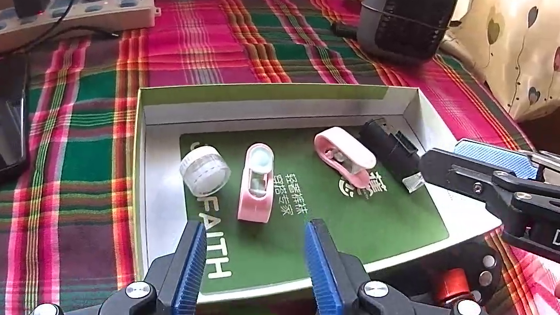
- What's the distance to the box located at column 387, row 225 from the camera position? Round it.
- 8 in.
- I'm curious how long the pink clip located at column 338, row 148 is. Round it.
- 2 in.
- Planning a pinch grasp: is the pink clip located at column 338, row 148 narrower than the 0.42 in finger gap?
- No.
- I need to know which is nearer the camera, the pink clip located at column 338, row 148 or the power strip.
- The pink clip.
